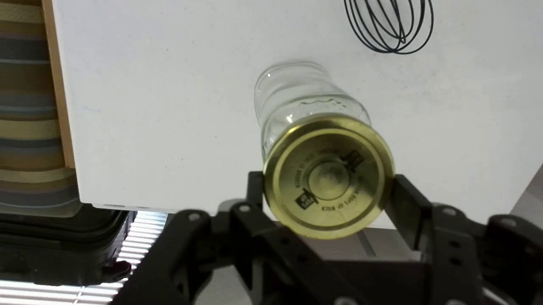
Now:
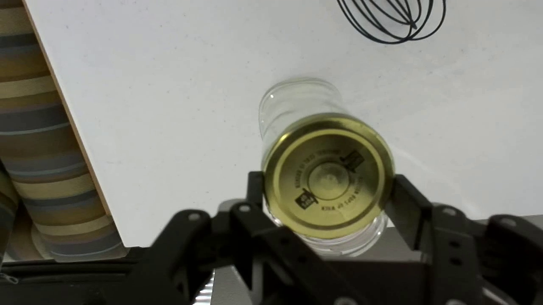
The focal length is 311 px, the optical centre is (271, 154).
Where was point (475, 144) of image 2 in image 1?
[429, 158]
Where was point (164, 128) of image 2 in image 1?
[154, 86]
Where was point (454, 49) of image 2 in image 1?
[429, 70]
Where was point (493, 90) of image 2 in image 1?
[452, 113]
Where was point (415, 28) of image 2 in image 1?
[403, 42]
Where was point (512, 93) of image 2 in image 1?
[466, 118]
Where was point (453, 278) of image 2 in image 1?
on the gripper
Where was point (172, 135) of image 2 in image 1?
[160, 94]
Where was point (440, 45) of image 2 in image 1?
[418, 63]
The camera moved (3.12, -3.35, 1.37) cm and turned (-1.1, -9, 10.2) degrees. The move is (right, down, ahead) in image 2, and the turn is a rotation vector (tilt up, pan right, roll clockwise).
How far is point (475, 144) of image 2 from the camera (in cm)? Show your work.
Match in image 1: (429, 158)
Lens distortion: small
With the camera's turn undone = (429, 158) rotated by (1.1, 9, -10.2) degrees = (494, 117)
Disparity in y = 117 - 144 = -27 px
Pixels from centre = 117 - 154 = -37 px
Depth = (focal length * move down - pixels from centre * move ahead) / disparity = (311 * (-3.35) - (-37) * 1.37) / (-27) = (-1041.85 - (-50.69)) / (-27) = -991.16 / (-27) = 36.7 cm
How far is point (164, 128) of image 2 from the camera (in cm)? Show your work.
Match in image 1: (154, 86)
Lens distortion: small
With the camera's turn undone = (154, 86) rotated by (1.1, 9, -10.2) degrees = (196, 100)
Disparity in x = 196 - 164 = 32 px
Pixels from centre = 196 - 271 = -75 px
Depth = (focal length * move right - pixels from centre * move ahead) / disparity = (311 * 3.12 - (-75) * 1.37) / 32 = (970.32 - (-102.75)) / 32 = 1073.07 / 32 = 33.5 cm
